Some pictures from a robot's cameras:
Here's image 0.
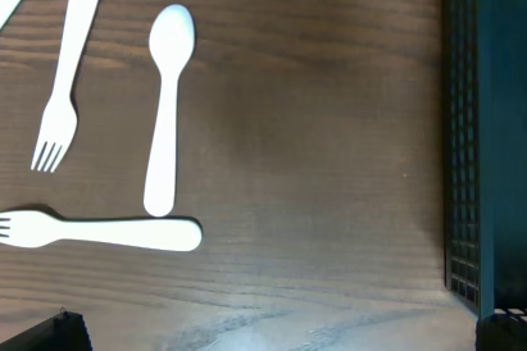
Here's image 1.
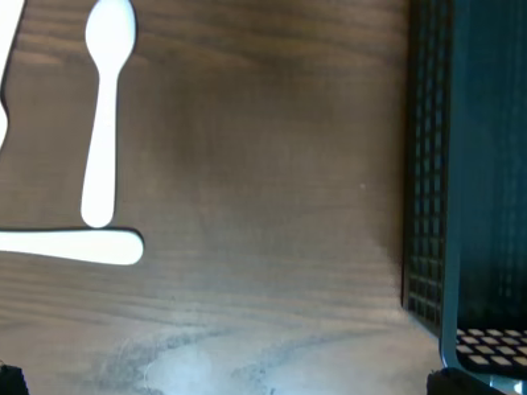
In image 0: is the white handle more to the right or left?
Left

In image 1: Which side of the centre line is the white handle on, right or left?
Left

